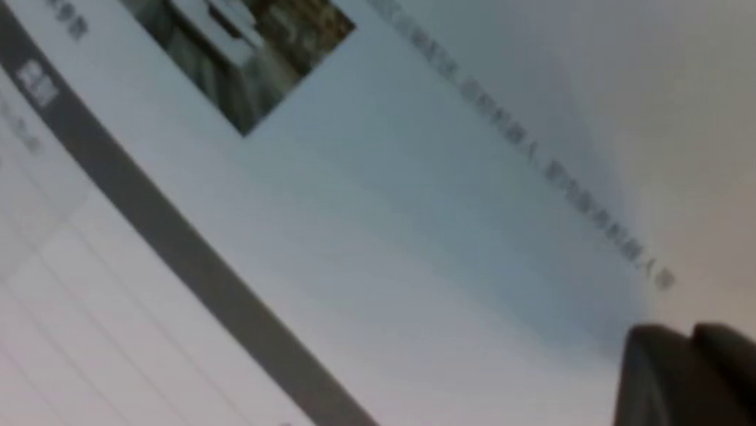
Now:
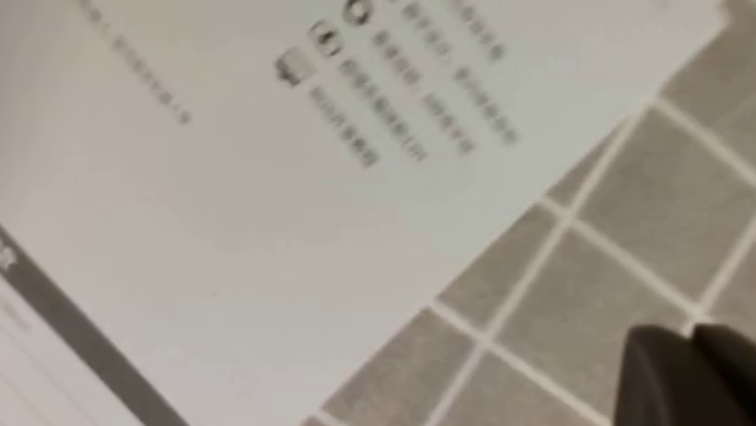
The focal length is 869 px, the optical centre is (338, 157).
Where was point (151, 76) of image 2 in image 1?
[593, 226]
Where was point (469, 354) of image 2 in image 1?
out of view
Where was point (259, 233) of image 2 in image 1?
out of view
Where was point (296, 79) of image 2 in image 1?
out of view
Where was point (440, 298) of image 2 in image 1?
out of view
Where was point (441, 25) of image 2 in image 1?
out of view
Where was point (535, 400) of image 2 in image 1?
out of view
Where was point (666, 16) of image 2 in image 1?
out of view
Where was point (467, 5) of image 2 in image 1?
out of view
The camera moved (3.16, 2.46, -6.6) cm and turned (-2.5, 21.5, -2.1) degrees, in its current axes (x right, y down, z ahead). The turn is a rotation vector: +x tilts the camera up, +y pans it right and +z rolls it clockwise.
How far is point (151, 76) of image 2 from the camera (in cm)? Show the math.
Same point in image 1: (593, 226)
Lens distortion: small
Corrected for the turn = (593, 226) rotated by (2.5, -21.5, 2.1) degrees = (258, 189)
Parallax in y = 189 - 76 = 113 px
Pixels from centre = 189 - 157 = 32 px
Depth = (focal length × move down - pixels from centre × move ahead) / parallax = (869 × 2.46 - 32 × (-6.6)) / 113 = (2137.74 - (-211.2)) / 113 = 2348.94 / 113 = 20.8 cm
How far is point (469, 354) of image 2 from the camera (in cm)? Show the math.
Same point in image 1: out of view, so can't triangulate
Estimated depth ≈ 23.8 cm
